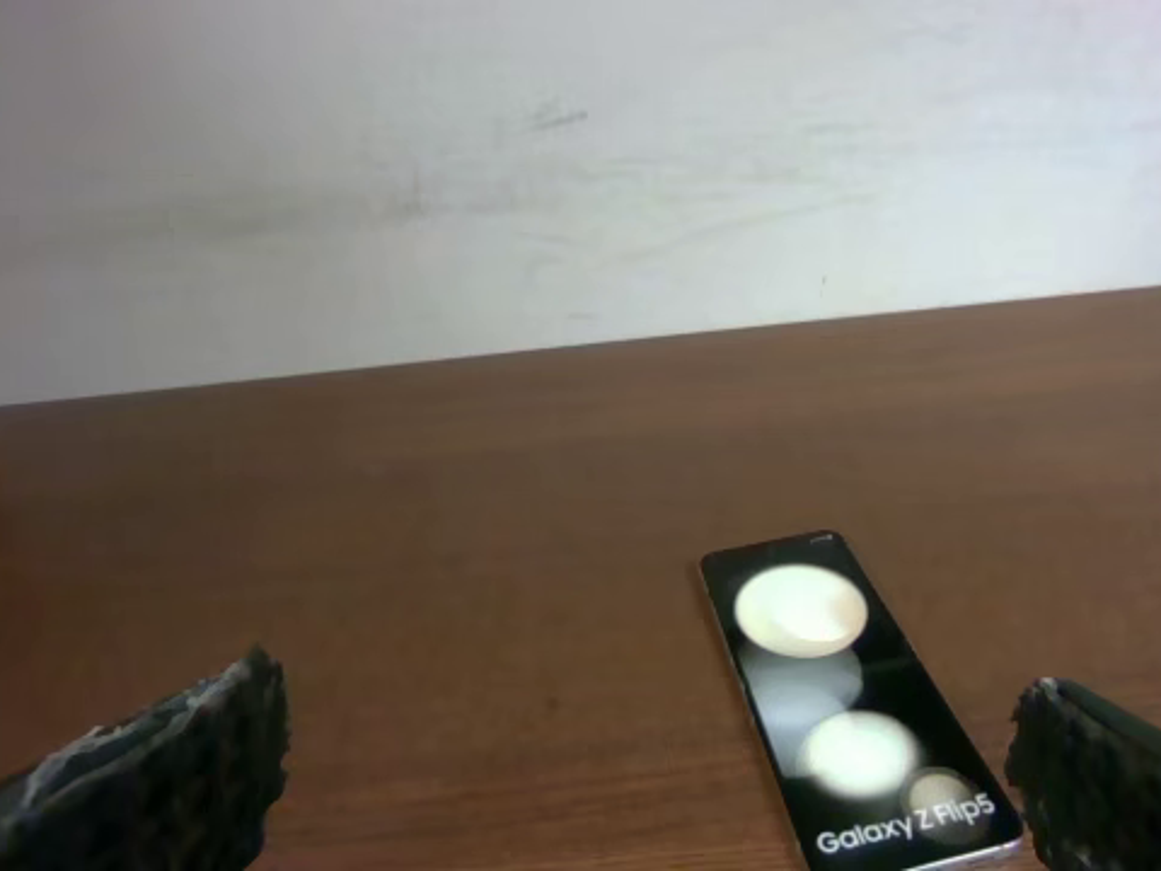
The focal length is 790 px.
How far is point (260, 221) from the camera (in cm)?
56.5
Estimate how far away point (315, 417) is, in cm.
56.2
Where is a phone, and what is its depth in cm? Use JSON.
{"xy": [898, 806], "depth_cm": 26.1}
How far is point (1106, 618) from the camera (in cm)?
32.8
